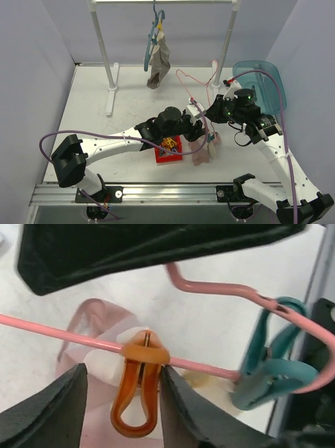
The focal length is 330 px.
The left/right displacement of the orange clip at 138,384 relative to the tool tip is 0.7 centimeters right.
